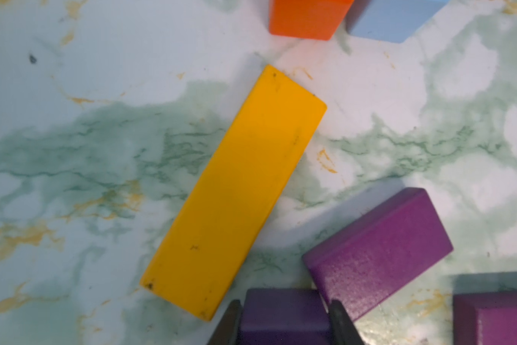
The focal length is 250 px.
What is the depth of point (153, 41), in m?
0.11
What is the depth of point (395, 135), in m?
0.12
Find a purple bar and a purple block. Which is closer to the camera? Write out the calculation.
Purple bar: at (285, 342), depth: about 7.4 cm
Purple block: at (396, 241), depth: about 10.7 cm
Comparison: 7.4 < 10.7
Closer: purple bar
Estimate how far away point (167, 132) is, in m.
0.11
